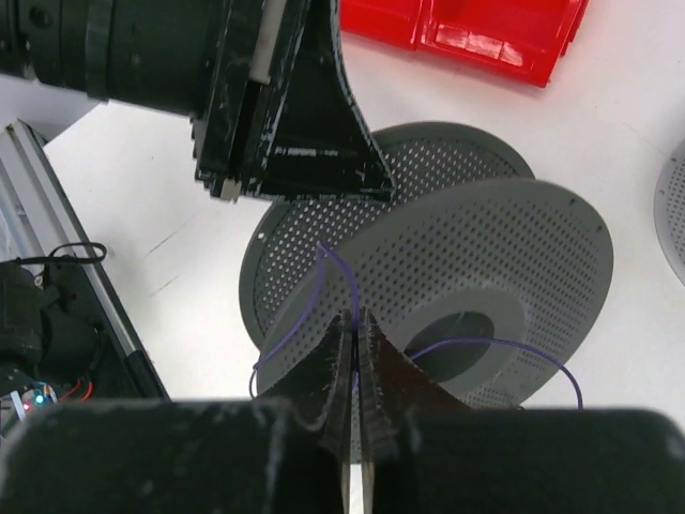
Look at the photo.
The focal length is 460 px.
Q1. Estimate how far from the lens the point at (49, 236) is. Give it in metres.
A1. 0.491m

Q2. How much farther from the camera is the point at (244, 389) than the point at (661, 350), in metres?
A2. 0.069m

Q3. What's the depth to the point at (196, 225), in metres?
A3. 0.448m

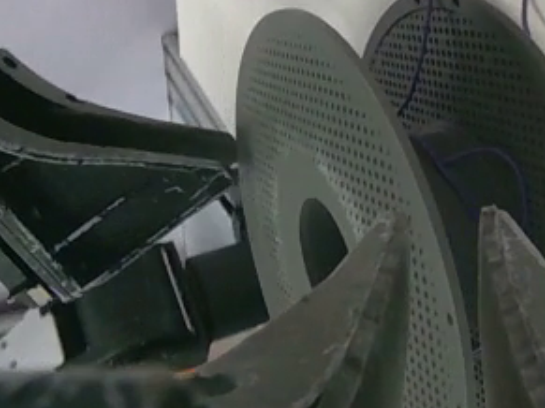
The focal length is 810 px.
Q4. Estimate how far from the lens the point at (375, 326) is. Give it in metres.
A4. 0.091m

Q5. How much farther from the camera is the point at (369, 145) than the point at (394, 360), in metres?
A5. 0.146m

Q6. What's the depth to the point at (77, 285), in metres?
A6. 0.373m

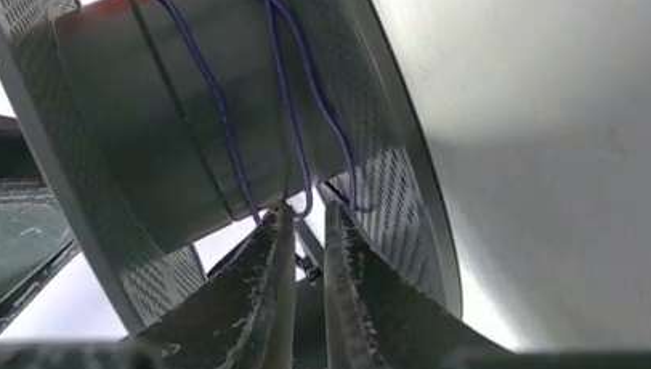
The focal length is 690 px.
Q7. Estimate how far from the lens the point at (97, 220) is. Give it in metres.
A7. 0.145m

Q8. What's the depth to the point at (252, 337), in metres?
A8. 0.078m

